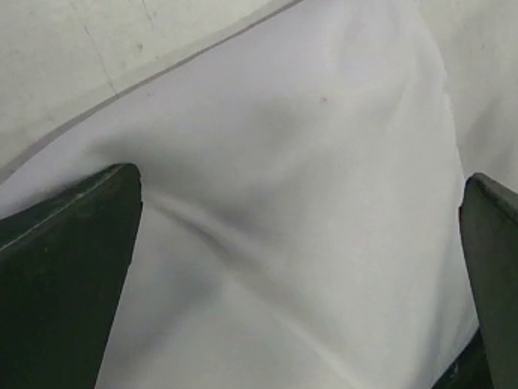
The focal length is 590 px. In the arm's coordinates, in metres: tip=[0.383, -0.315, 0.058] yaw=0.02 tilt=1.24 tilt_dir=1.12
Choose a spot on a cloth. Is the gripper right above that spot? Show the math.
Cloth: at (295, 311)
Going straight down, the gripper lands at: (191, 181)
Offset right in the image: about 0.050 m
Offset up in the image: about -0.046 m
Image right, in the arm's axes = (cos(yaw), sin(yaw)) = (cos(0.02), sin(0.02)) = (1.000, 0.020)
Image up, in the arm's axes = (-sin(yaw), cos(yaw)) = (-0.020, 1.000)
Move = offset right * image right + offset up * image up = 0.050 * (1.000, 0.020) + (-0.046) * (-0.020, 1.000) = (0.051, -0.045) m
New position = tip + move = (0.383, -0.315) + (0.051, -0.045) = (0.434, -0.360) m
Distance to move = sqrt(0.051^2 + (-0.045)^2) = 0.068 m
Lined up (within 0.02 m)? 0.068 >= 0.02, so no
